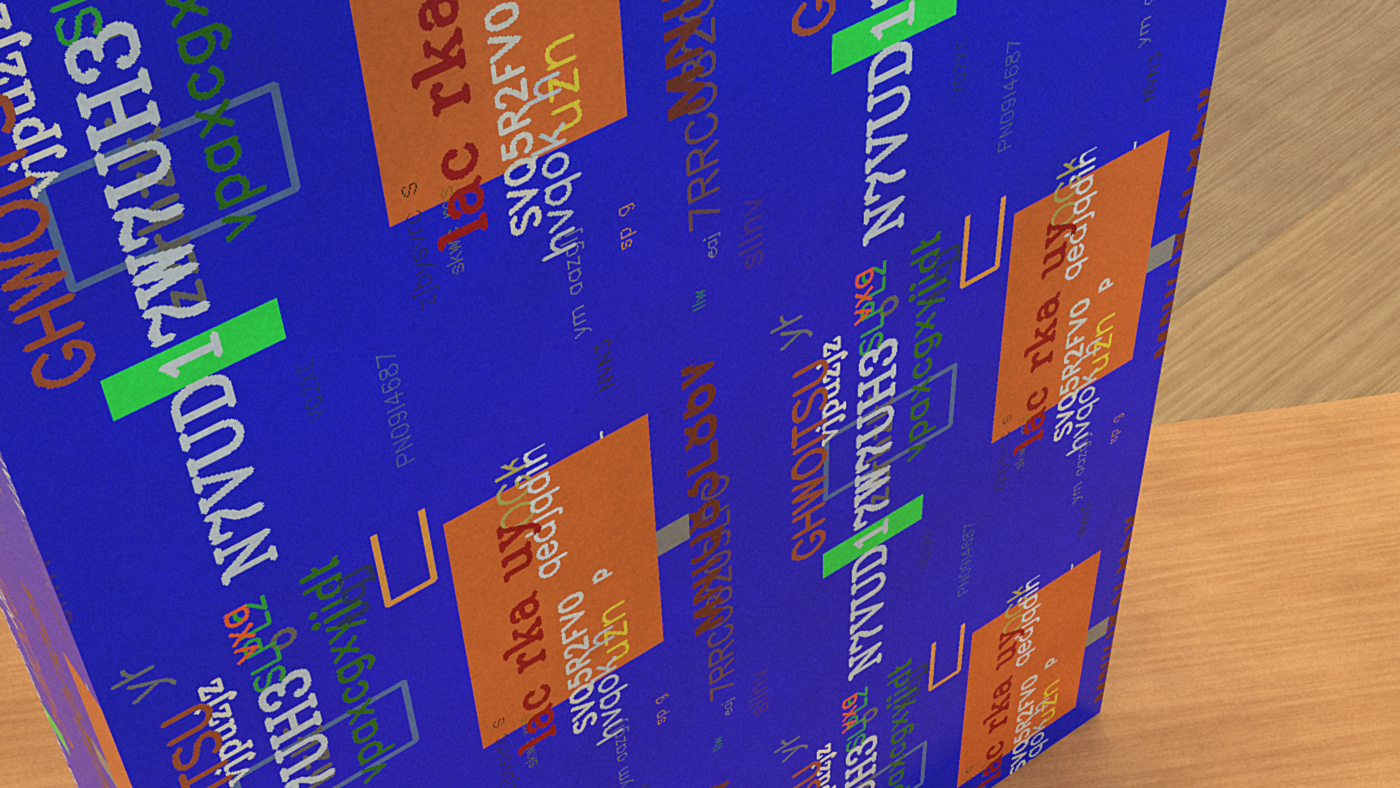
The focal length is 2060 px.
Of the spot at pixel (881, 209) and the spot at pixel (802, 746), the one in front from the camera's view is the spot at pixel (881, 209).
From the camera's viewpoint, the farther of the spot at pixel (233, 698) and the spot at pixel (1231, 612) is the spot at pixel (1231, 612).
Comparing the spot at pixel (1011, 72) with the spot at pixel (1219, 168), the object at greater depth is the spot at pixel (1219, 168).
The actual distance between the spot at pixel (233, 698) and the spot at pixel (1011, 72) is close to 5 inches.
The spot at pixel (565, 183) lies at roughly 10 inches from the camera.
